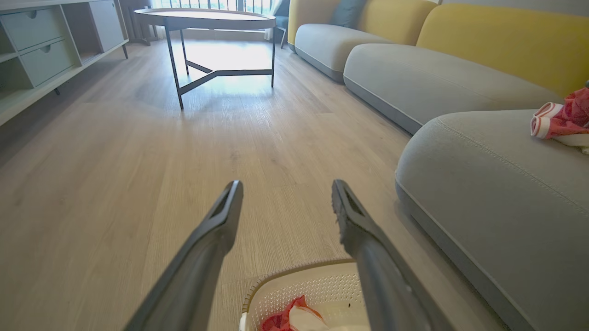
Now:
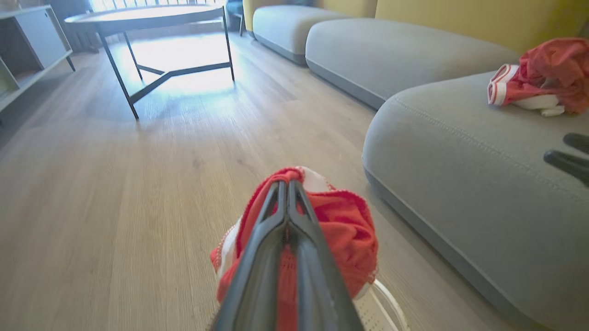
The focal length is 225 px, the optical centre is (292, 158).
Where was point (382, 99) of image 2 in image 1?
[417, 122]
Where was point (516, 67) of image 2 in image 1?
[560, 105]
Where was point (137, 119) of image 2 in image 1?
[182, 109]
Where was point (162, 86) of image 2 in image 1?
[207, 83]
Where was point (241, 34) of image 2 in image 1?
[282, 46]
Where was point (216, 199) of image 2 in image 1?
[249, 191]
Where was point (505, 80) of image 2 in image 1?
[549, 116]
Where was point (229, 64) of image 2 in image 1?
[271, 72]
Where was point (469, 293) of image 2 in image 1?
[490, 319]
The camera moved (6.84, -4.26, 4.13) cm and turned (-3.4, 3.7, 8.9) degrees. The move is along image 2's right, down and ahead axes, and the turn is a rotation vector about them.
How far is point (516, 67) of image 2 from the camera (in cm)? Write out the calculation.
Match in image 1: (560, 105)
Lens distortion: too large to triangulate
Estimated depth ≈ 44.9 cm
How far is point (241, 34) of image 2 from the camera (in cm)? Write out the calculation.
Match in image 1: (282, 46)
Lens distortion: small
With the camera's turn undone = (282, 46) rotated by (3.4, -3.7, -8.9) degrees = (248, 32)
Shift in x = 248 − 241 = 7 px, too small to triangulate
Estimated depth ≈ 286.7 cm
